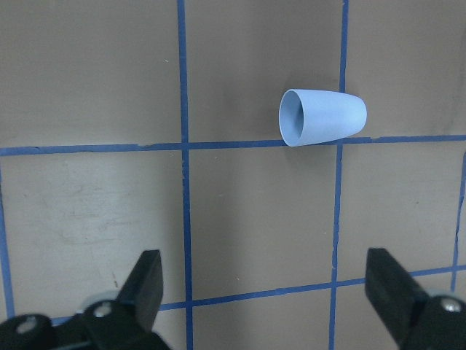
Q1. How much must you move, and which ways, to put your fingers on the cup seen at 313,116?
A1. 77 mm to the right, 53 mm up and 293 mm forward.

